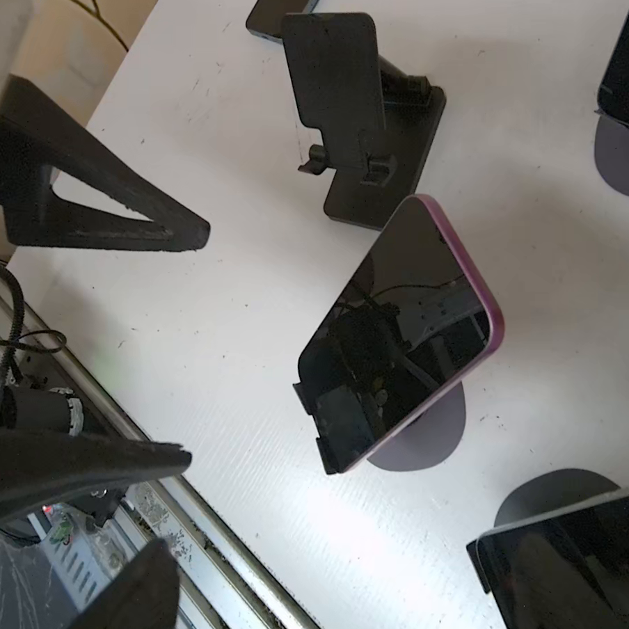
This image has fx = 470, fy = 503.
Q1. the purple phone how wide
A1. My estimate is 7.0 centimeters.

Q2. Between the purple phone at pixel (415,324) and the black phone stand at pixel (373,110), what's the distance?
A2. Approximately 15.0 centimeters.

Q3. What's the distance from my viewpoint to the purple phone?
A3. 20.0 centimeters.

